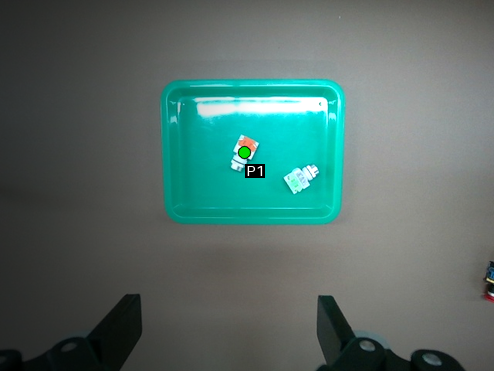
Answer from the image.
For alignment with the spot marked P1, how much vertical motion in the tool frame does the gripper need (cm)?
up by 9.4
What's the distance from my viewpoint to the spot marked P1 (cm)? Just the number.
54.1
